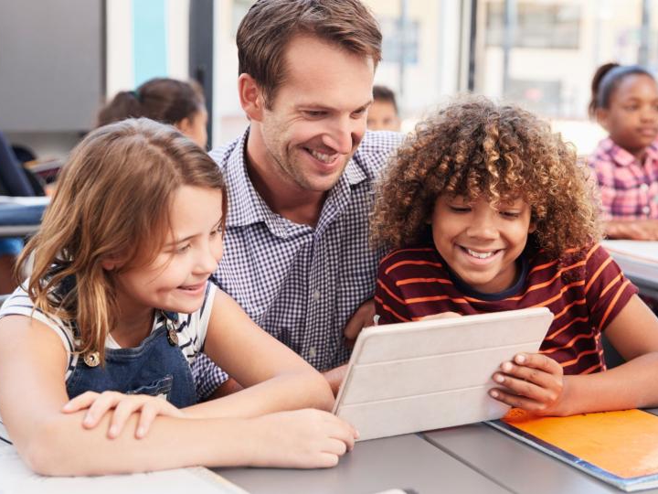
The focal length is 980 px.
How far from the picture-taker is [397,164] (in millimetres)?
1676

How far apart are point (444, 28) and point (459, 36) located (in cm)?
11

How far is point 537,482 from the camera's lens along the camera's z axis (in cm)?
110

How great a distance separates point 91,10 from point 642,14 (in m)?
3.38

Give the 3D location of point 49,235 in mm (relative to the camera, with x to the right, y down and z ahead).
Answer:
(-366, -15, 1299)

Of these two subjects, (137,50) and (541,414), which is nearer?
(541,414)

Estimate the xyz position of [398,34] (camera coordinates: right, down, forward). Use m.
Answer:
(0.46, -1.41, 6.51)

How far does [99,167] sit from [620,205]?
2278 millimetres

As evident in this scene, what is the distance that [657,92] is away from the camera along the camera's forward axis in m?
3.40

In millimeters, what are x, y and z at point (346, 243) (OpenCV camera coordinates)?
(33, -6, 1798)

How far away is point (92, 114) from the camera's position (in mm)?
5193

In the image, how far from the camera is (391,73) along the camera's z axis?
645 cm

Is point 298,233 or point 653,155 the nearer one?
point 298,233

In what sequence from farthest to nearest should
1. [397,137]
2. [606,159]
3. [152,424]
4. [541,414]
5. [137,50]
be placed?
[137,50], [606,159], [397,137], [541,414], [152,424]

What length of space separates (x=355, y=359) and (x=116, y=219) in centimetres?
37

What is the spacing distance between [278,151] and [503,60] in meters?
5.04

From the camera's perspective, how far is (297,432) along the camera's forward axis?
3.76ft

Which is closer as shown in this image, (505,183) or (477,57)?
(505,183)

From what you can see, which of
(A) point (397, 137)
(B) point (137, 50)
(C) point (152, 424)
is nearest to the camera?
(C) point (152, 424)

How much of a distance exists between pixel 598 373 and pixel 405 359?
0.38 meters

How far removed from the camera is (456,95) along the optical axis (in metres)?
1.74

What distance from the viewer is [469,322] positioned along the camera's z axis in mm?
1156

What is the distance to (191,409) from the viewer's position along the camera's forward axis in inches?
47.4
